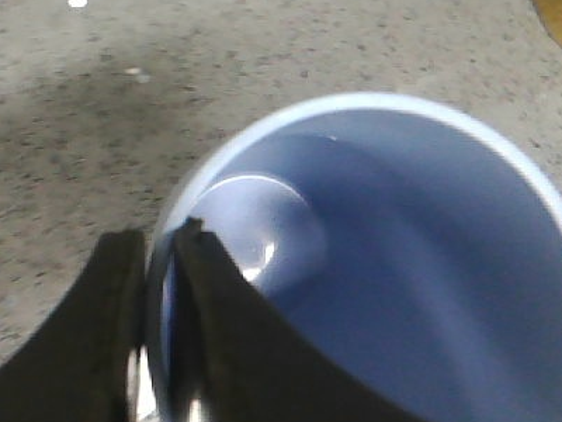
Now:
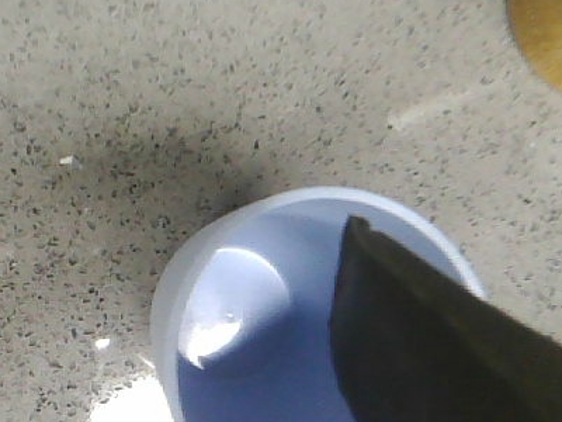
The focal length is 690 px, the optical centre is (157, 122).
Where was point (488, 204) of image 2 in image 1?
hidden
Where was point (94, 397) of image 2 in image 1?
hidden
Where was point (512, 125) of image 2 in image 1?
[527, 78]
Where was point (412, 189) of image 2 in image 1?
hidden
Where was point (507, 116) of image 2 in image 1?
[524, 69]
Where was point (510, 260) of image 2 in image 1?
hidden
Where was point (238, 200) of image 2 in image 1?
hidden
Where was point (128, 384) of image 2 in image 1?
hidden
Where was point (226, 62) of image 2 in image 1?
out of view
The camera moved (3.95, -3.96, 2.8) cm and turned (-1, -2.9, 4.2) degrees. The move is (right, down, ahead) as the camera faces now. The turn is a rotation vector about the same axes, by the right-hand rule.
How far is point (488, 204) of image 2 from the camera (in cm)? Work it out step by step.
Match in image 1: hidden, so can't triangulate
Depth by eye: about 27.4 cm
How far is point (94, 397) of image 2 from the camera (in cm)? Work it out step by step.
Match in image 1: hidden, so can't triangulate
Depth by eye: about 24.1 cm
